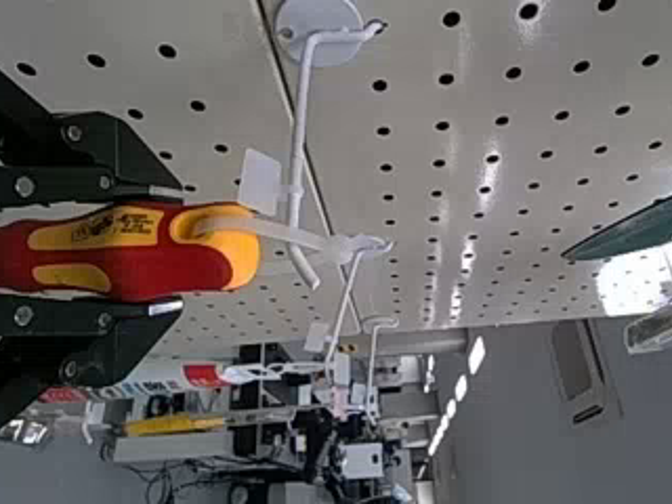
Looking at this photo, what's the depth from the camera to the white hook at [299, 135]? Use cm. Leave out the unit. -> 15.4
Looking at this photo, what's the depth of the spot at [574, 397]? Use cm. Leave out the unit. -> 286.5
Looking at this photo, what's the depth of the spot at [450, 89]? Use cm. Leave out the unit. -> 20.0
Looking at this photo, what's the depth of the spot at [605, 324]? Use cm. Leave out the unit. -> 266.2
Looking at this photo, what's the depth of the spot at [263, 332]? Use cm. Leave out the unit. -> 49.5
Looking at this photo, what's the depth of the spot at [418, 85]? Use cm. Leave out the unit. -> 19.8
